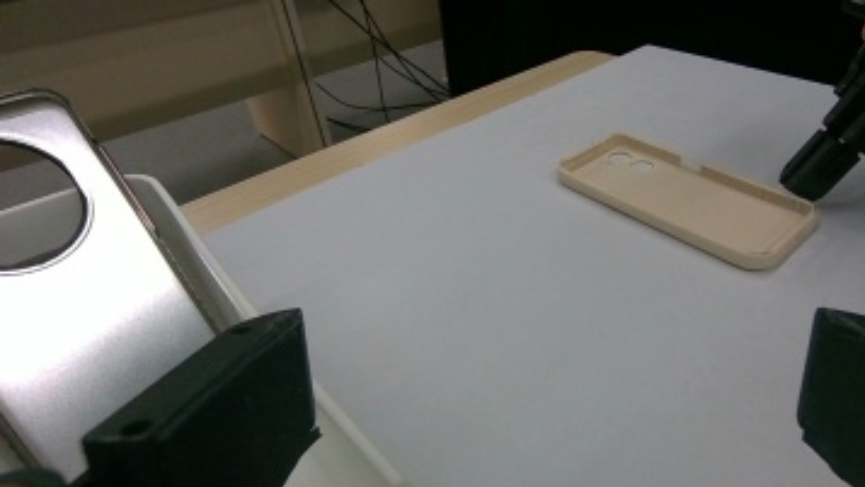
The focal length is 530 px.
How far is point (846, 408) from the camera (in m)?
0.084
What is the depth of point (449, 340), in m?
0.281
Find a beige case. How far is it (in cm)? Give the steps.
Position in the image: (686, 202)
Edge pixels: (567, 157), (799, 244)
Size in pixels = √((799 − 567)² + (244 − 157)²) = 248 px
Real size ≈ 17.5 cm
Distance from the camera = focal length × real size / size in pixels = 530 × 17.5 / 248 = 37.4 cm
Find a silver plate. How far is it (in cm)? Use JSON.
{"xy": [83, 301], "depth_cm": 20.7}
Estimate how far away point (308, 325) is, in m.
0.291
